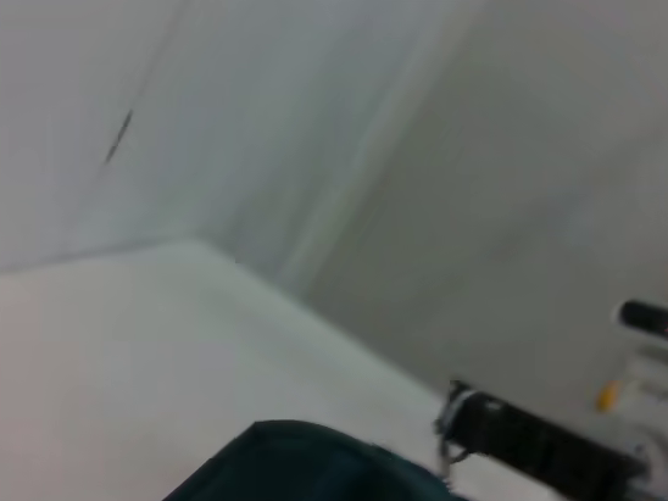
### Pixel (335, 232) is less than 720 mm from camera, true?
No.

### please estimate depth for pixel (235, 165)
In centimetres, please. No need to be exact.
82 cm.

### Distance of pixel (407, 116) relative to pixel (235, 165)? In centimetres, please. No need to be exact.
68 cm.

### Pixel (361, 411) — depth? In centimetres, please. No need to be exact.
70 cm.

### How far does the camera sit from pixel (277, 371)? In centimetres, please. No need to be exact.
68 cm.

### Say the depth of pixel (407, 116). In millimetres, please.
1430 mm.

